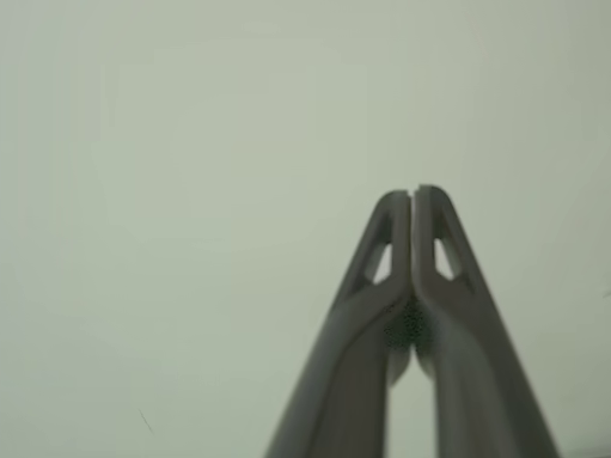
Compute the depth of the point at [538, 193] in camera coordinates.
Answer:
Somewhere near 61.1 centimetres.
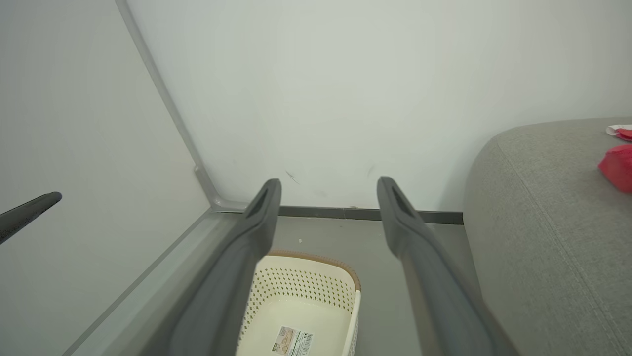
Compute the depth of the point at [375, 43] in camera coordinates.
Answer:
Somewhere near 49.7 centimetres.
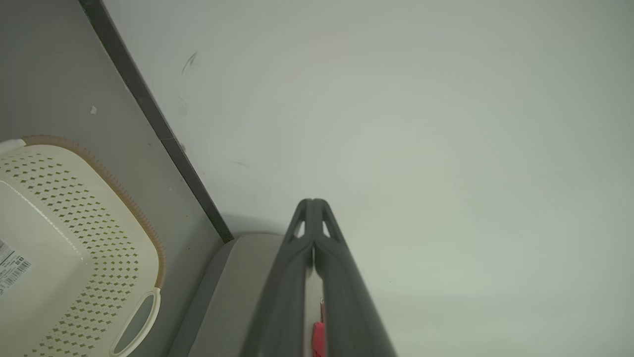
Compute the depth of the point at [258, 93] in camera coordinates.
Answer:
Somewhere near 43.8 centimetres.
